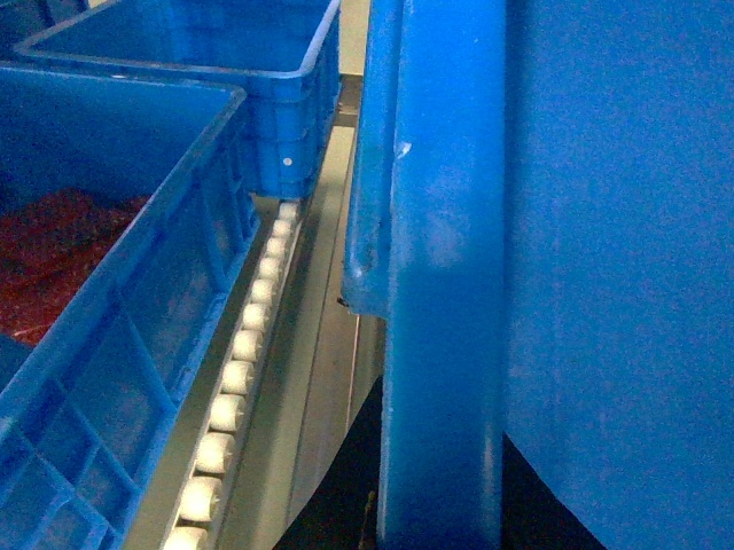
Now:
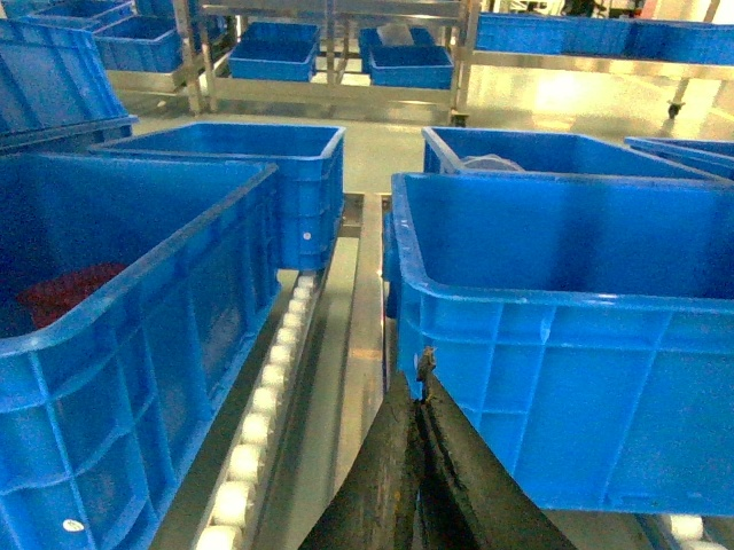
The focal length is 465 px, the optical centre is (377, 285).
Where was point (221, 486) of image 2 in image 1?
[188, 482]
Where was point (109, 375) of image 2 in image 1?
[34, 470]
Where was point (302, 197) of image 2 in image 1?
[278, 121]
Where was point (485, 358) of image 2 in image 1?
hidden
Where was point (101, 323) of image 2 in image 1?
[9, 437]
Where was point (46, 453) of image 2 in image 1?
out of view
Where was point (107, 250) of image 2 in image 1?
[67, 172]
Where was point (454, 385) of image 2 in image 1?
hidden
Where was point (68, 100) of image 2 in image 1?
out of view
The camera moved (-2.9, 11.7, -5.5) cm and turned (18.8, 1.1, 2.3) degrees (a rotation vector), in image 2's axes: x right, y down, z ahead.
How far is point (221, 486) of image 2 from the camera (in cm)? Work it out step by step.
Same point in image 1: (188, 482)
Lens distortion: small
Corrected for the turn = (188, 482) rotated by (-18.8, -1.1, -2.3) degrees = (144, 714)
Shift in y = 714 − 486 = 228 px
Pixels from centre = 714 − 285 = 429 px
Depth = (focal length × move down − pixels from centre × move ahead) / shift = (465 × 11.7 − 429 × (-5.5)) / 228 = (5440.5 − (-2359.5)) / 228 = 7800 / 228 = 34.2 cm
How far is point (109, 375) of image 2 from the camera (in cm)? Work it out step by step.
Same point in image 1: (34, 470)
Lens distortion: small
Corrected for the turn = (34, 470) rotated by (-18.8, -1.1, -2.3) degrees = (-49, 707)
Shift in y = 707 − 375 = 332 px
Pixels from centre = 707 − 285 = 422 px
Depth = (focal length × move down − pixels from centre × move ahead) / shift = (465 × 11.7 − 422 × (-5.5)) / 332 = (5440.5 − (-2321)) / 332 = 7761.5 / 332 = 23.4 cm
